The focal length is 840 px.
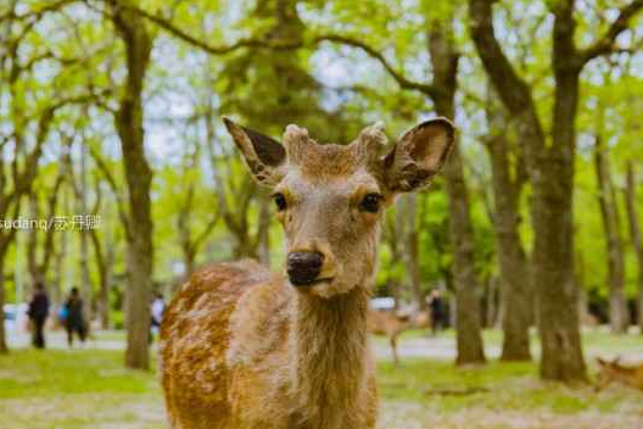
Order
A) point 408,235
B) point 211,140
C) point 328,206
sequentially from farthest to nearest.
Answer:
point 408,235 → point 211,140 → point 328,206

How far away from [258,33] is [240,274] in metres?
17.5

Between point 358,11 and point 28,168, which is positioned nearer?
point 358,11

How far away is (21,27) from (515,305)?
1628 centimetres

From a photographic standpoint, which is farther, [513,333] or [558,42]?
[513,333]

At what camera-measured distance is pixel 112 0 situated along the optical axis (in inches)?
709

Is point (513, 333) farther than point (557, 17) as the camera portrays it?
Yes

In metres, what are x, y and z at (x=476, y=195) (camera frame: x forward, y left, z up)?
(50.24, -9.37, 1.14)

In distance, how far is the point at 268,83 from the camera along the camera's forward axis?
28851mm

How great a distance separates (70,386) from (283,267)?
14.3 metres

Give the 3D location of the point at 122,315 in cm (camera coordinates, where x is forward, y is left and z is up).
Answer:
(6207, 1465, -740)

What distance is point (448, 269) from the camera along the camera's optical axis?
52.3 m

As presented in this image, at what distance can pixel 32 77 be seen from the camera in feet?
87.8

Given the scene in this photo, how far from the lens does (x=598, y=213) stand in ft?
169

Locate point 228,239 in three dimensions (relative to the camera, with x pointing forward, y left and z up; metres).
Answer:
(63.90, 7.08, -1.90)

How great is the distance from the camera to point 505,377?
18.0 metres

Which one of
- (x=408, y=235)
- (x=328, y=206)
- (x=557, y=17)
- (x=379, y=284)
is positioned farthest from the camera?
(x=408, y=235)

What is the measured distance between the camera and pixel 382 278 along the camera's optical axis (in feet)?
171

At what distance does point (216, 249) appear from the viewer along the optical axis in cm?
6697

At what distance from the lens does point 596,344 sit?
106 ft

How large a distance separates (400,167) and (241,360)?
1.37m

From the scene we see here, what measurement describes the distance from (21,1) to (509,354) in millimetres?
16117

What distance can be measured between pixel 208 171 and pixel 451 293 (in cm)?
2362
